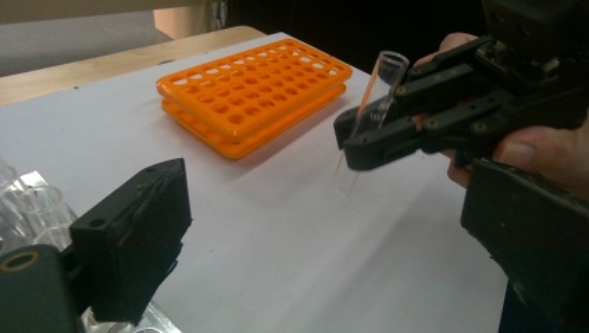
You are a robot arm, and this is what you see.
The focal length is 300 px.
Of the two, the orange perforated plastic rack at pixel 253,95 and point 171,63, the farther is point 171,63.
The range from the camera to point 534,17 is 0.140 m.
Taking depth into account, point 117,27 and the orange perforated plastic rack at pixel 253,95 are 2.169 m apart.
